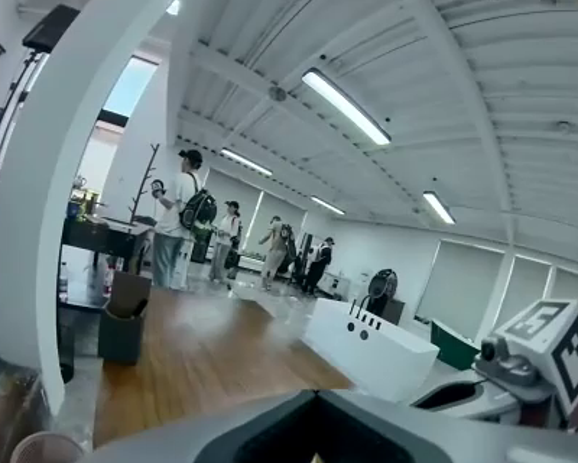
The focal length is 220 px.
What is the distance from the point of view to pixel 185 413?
256 millimetres

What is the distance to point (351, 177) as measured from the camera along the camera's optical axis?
4162 mm

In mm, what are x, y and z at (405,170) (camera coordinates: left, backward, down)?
(-1759, -3135, -1006)

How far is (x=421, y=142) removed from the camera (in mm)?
2420

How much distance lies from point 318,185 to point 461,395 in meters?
4.73

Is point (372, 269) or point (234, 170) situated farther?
point (234, 170)

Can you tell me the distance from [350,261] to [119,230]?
4275 millimetres

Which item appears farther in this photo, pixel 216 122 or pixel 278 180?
pixel 278 180

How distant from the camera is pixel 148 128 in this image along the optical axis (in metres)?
4.50

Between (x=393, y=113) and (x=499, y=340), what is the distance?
2683 mm

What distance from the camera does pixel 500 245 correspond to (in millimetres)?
3140

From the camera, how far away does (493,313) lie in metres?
2.87

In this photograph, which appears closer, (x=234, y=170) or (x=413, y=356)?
(x=413, y=356)

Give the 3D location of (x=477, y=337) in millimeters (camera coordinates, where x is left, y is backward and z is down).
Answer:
(-3560, -2918, 1844)

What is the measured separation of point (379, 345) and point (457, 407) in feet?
6.80

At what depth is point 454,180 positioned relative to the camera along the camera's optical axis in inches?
107.59

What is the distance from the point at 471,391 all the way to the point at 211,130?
4.56 metres

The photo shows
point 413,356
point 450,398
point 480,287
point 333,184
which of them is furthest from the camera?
point 333,184

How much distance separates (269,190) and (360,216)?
6.866 ft

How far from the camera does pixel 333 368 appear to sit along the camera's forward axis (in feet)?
1.82

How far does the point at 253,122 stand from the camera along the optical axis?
351.5 cm

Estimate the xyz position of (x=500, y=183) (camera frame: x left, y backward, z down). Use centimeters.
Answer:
(-244.5, -195.3, -70.5)

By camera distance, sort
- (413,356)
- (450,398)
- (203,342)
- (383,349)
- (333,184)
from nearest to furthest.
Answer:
(450,398), (203,342), (413,356), (383,349), (333,184)
